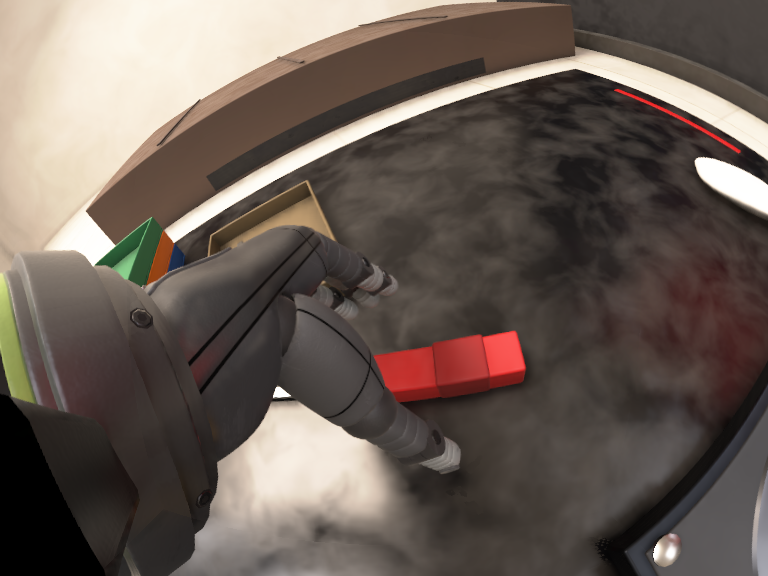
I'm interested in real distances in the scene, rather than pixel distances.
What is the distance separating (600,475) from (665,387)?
6.9cm

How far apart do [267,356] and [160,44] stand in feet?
7.93

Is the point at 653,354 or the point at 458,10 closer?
the point at 653,354

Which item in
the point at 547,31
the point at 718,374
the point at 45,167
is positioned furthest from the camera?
the point at 45,167

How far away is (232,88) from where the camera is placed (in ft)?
2.10

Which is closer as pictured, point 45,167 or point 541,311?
point 541,311

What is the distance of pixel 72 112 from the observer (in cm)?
125.6

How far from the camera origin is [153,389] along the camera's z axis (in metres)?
0.04

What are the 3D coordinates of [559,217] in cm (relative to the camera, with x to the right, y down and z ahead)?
(15.0, -6.0, 24.9)

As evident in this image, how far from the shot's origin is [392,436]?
93 millimetres

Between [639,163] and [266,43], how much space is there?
7.313 ft

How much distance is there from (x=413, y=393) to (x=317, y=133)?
1.705ft

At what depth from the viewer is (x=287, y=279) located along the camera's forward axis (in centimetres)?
8.4

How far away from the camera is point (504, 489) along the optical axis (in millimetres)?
142

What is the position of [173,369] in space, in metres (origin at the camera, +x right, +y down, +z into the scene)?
(-0.031, 0.012, 0.040)

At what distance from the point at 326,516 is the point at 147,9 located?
252.3 centimetres

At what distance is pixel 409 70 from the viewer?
1.698 ft

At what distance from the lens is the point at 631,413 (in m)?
0.14

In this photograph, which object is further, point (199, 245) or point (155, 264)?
point (199, 245)

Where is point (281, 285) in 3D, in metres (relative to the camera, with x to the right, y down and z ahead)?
(-0.026, -0.001, 0.080)

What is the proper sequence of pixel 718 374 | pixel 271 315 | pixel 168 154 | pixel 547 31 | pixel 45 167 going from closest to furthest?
1. pixel 271 315
2. pixel 718 374
3. pixel 168 154
4. pixel 547 31
5. pixel 45 167

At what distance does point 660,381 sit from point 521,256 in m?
0.14

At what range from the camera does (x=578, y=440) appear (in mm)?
144
